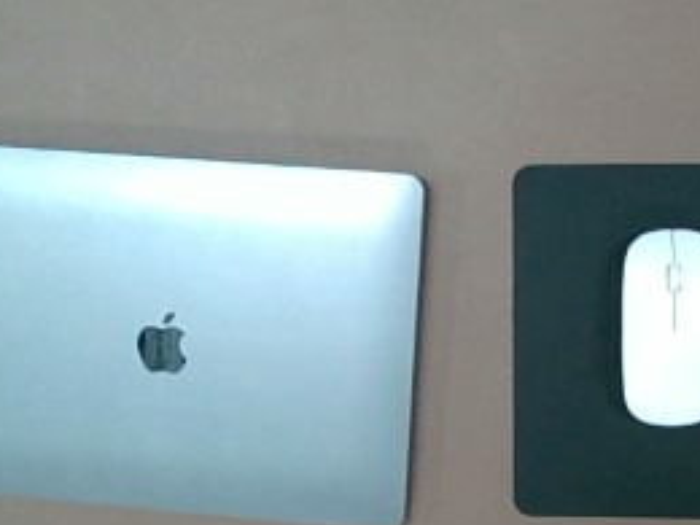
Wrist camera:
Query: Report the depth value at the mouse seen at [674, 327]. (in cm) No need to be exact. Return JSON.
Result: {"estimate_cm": 56}
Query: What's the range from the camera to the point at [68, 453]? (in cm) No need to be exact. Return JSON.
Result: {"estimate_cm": 66}
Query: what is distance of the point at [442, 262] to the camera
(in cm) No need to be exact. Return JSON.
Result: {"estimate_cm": 62}
